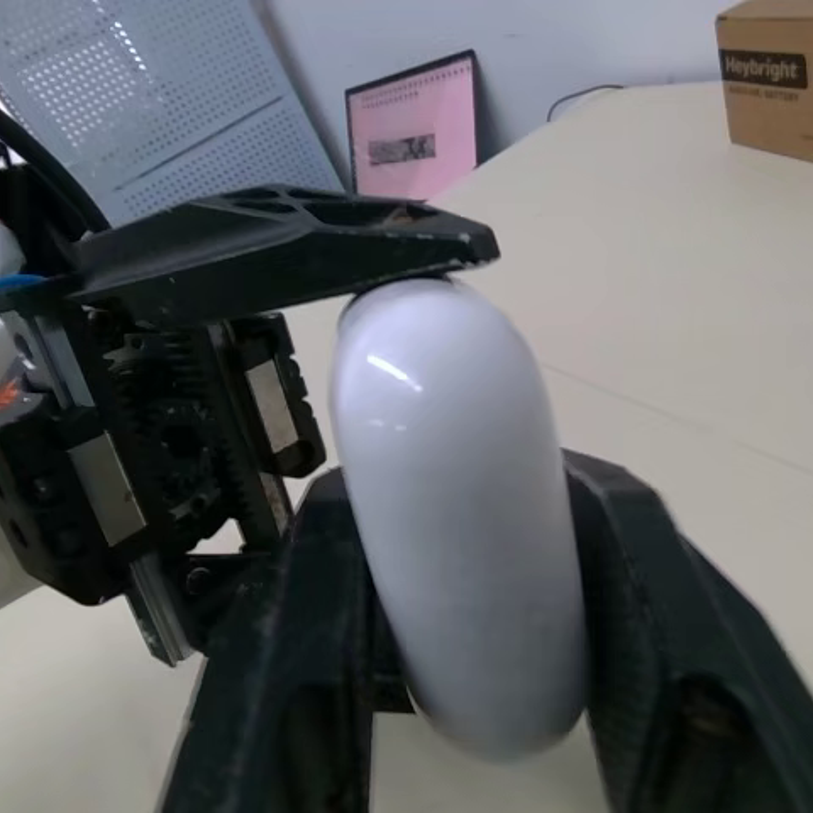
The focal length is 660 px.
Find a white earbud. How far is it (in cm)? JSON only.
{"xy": [442, 422], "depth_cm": 6.0}
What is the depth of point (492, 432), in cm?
6.1
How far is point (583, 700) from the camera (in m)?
0.07
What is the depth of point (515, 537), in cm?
6.2
